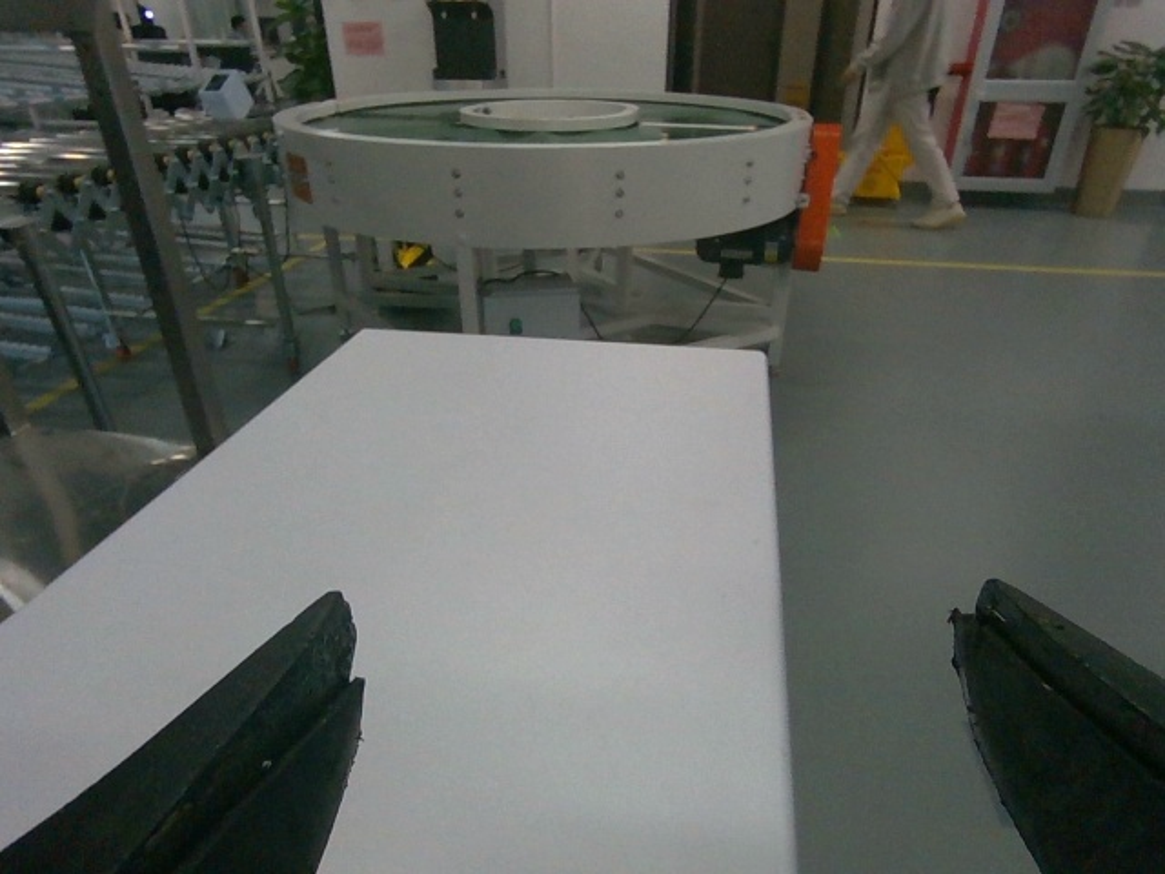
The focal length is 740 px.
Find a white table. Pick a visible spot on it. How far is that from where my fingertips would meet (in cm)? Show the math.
Where the fingertips would meet: pixel (662, 621), depth ≈ 10.0 cm
White table: pixel (548, 548), depth ≈ 53.0 cm
Forward = object depth − fingertip depth = 53.0 − 10.0 = 43.0 cm
Right of the fingertips ≈ -4.5 cm
Down from the fingertips ≈ 4.5 cm
Straight-line distance = √(forward² + right² + down²) = √(43.0² + (-4.5)² + 4.5²) = 43.5 cm
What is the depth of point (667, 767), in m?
0.367
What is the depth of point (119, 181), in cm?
96.8
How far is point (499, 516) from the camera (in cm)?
56.6
